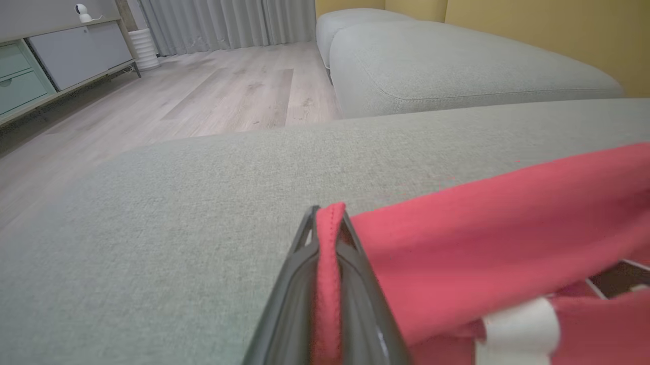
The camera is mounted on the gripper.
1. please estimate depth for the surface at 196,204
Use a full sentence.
In this image, the depth of the surface at 196,204 is roughly 19.9 cm.
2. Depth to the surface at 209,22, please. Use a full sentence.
In camera coordinates, the surface at 209,22 has a depth of 284.1 cm.
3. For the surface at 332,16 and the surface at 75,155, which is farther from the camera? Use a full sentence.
When the surface at 332,16 and the surface at 75,155 are compared by camera distance, the farther is the surface at 332,16.
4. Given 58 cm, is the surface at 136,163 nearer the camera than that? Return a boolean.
true
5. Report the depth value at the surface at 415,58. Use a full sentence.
In camera coordinates, the surface at 415,58 has a depth of 59.0 cm.
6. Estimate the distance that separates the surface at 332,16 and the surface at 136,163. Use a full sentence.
The segment joining the surface at 332,16 and the surface at 136,163 has a length of 194.0 cm.
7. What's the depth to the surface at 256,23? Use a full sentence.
The surface at 256,23 has a depth from the camera of 288.2 cm.
